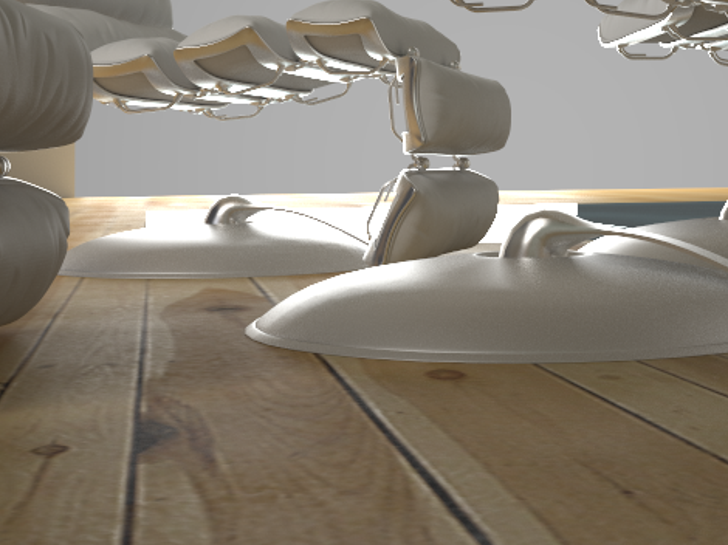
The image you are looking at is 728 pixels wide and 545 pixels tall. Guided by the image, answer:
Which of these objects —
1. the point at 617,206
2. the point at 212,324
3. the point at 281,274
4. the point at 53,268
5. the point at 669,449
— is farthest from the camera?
the point at 617,206

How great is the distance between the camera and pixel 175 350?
1.19 metres

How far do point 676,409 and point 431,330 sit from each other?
30 centimetres

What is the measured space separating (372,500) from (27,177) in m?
7.06

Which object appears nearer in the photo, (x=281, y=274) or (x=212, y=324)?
(x=212, y=324)

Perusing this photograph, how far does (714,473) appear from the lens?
682 millimetres

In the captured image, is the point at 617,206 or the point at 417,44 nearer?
the point at 417,44

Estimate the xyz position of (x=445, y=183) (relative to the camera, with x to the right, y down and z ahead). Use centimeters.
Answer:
(12, -13, 203)

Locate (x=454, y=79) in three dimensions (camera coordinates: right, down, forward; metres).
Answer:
(0.13, -0.27, 1.90)

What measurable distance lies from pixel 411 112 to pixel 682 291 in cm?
73

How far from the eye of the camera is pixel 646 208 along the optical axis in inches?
180

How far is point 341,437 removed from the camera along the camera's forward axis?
0.80m

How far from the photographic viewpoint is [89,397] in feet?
3.16

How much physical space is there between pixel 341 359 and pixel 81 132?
401mm

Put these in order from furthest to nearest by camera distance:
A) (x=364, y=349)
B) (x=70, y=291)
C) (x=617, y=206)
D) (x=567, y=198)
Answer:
(x=567, y=198) → (x=617, y=206) → (x=70, y=291) → (x=364, y=349)

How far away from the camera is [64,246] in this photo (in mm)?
1321

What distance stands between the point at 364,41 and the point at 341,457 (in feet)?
3.91

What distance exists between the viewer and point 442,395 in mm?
932

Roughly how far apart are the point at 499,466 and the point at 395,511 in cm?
10

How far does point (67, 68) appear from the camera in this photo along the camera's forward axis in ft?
3.92

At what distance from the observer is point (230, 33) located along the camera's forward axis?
6.22ft

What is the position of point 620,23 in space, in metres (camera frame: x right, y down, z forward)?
(0.41, -0.40, 2.15)
